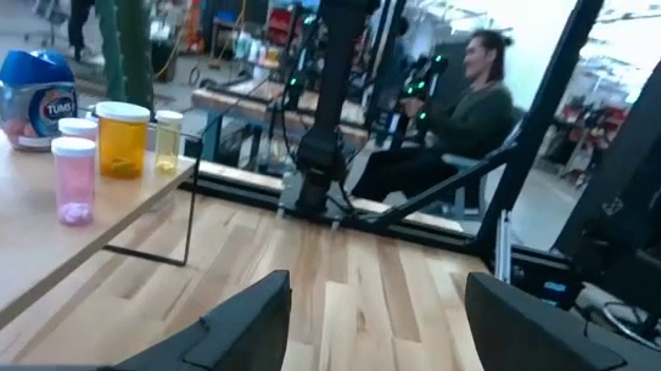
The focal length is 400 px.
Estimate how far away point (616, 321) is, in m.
2.350
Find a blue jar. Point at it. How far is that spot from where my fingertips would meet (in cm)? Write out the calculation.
Where the fingertips would meet: pixel (387, 291), depth ≈ 11.0 cm
Blue jar: pixel (33, 94), depth ≈ 36.4 cm
Ahead = object depth - fingertip depth = 36.4 - 11.0 = 25.4 cm
Right of the fingertips ≈ -30.6 cm
Down from the fingertips ≈ -13.9 cm
Straight-line distance = √(ahead² + right² + down²) = √(25.4² + (-30.6)² + (-13.9)²) = 42.1 cm
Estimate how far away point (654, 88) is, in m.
2.681
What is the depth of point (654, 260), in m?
2.156
